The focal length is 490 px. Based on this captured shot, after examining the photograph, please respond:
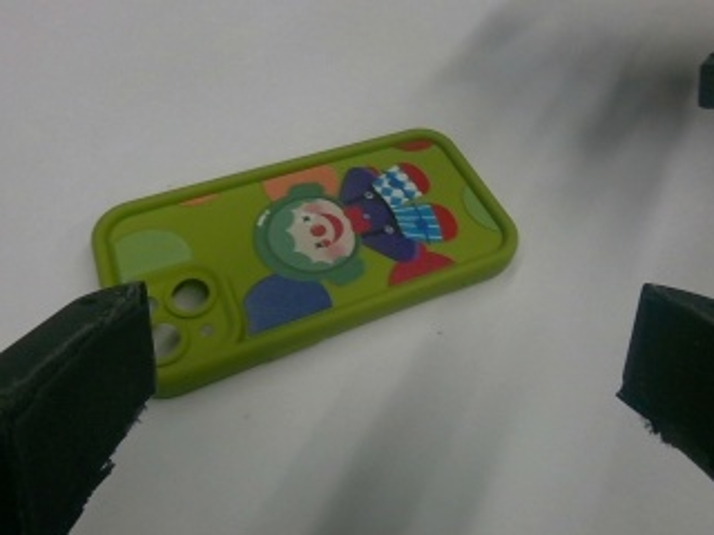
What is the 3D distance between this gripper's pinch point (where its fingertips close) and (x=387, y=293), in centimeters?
5.7

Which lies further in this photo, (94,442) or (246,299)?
(246,299)

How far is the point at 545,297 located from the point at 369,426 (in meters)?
0.086

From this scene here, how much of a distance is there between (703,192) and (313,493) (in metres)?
0.220

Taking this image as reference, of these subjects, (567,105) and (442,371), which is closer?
(442,371)

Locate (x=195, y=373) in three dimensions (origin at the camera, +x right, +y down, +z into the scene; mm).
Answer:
(-50, 33, 149)

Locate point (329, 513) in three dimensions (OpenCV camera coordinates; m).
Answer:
(-0.008, 0.072, 0.141)

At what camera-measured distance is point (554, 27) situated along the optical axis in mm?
293

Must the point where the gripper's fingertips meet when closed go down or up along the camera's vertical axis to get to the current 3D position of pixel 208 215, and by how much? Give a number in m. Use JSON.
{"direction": "up", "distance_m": 0.027}

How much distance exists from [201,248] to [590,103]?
0.697ft

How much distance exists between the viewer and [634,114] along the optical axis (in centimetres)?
25.5

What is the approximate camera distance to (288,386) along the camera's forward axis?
6.29 inches

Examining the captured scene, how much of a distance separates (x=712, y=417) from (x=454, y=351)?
10.1cm

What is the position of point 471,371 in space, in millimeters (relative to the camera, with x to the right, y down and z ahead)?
(40, 36, 169)

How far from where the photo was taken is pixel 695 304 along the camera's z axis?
7.7 cm

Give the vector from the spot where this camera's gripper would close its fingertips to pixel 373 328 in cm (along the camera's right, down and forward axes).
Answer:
(-0.1, 1.5, 6.1)

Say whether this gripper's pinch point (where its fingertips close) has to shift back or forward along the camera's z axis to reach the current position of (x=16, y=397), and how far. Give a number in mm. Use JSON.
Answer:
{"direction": "back", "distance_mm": 59}

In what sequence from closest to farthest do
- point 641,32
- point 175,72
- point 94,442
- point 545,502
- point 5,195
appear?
1. point 94,442
2. point 545,502
3. point 5,195
4. point 175,72
5. point 641,32

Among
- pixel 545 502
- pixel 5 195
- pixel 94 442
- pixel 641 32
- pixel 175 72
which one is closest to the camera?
pixel 94 442

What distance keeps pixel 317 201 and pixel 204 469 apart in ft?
0.335

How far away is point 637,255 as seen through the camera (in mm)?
205

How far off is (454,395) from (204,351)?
0.083m

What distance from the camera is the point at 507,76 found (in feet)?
0.861

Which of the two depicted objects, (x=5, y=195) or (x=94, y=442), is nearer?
(x=94, y=442)

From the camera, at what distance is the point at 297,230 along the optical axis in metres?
0.180

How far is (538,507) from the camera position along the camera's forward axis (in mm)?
148

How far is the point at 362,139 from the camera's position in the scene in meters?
0.226
